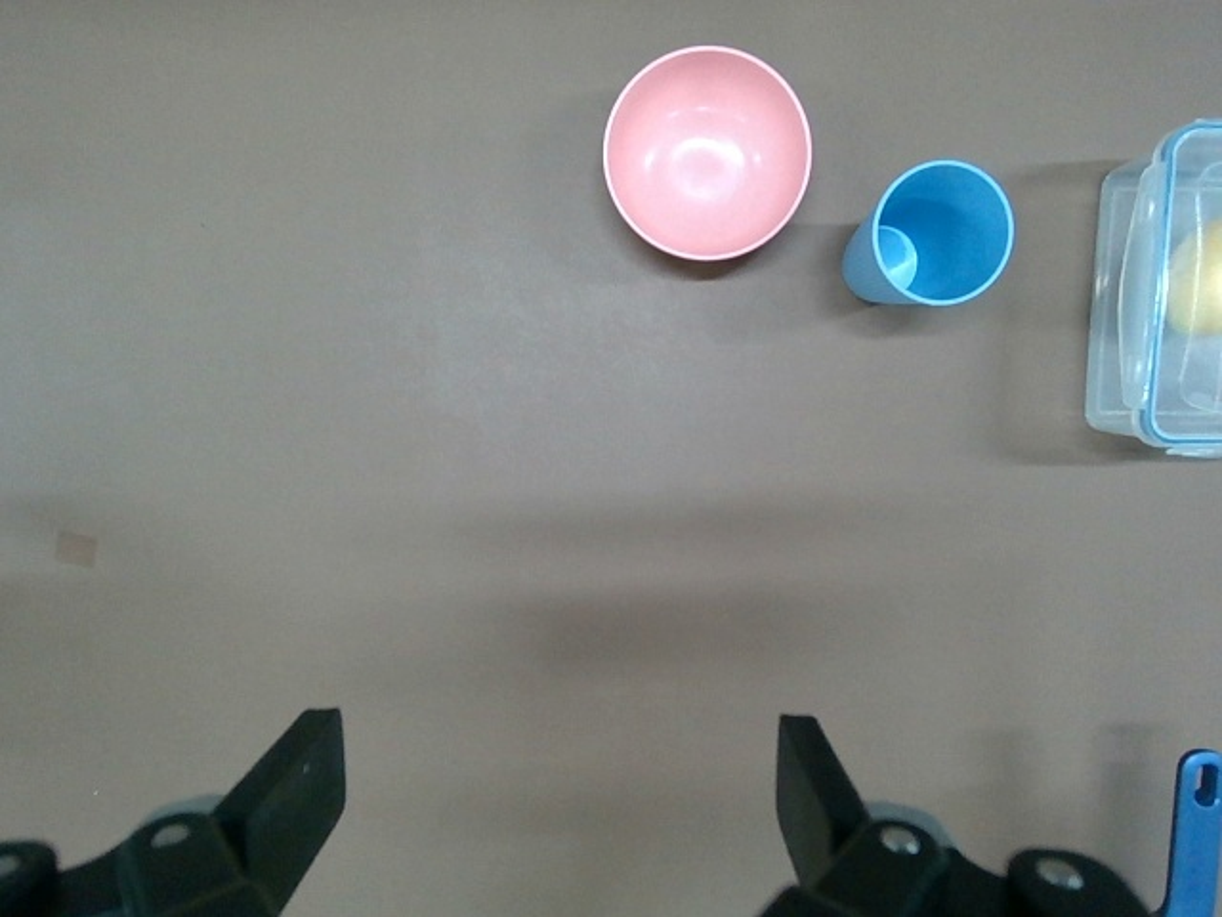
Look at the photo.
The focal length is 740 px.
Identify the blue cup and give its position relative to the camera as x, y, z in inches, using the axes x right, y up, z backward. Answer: 8.6, 5.9, -19.7
